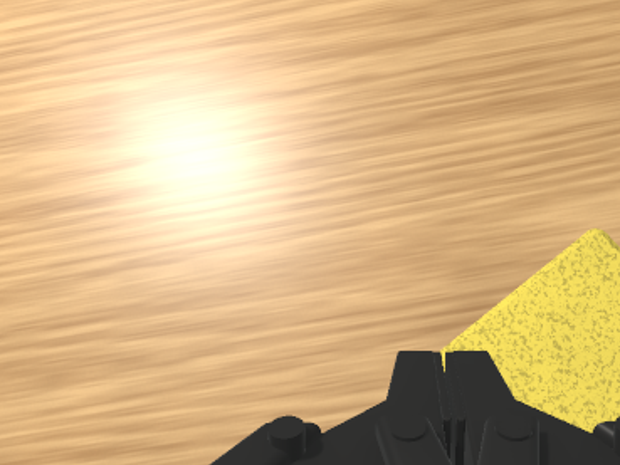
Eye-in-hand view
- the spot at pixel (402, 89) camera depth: 250 mm
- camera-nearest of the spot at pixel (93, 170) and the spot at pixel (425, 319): the spot at pixel (425, 319)
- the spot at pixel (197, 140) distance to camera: 261 mm
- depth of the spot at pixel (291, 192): 246 mm
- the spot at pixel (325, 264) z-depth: 235 mm
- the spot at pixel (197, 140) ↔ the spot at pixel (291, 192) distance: 44 mm
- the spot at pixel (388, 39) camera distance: 259 mm
